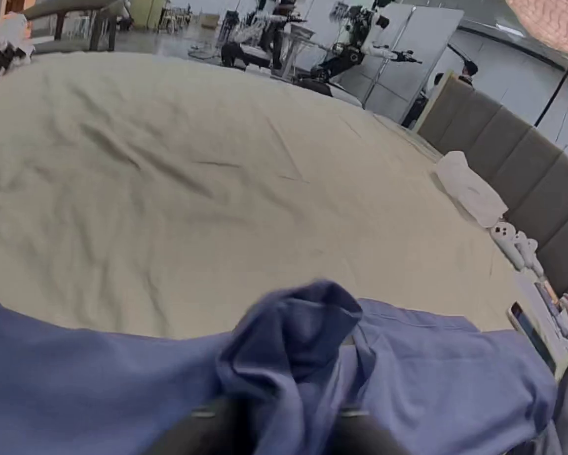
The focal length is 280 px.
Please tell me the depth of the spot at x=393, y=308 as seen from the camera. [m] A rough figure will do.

0.23

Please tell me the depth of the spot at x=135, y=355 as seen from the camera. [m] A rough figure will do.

0.12

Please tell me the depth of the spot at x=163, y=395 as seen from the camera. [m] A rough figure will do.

0.11

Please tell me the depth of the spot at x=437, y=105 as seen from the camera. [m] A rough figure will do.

1.13

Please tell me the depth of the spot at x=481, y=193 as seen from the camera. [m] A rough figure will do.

0.62

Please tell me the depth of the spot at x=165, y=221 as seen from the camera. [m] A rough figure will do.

0.22

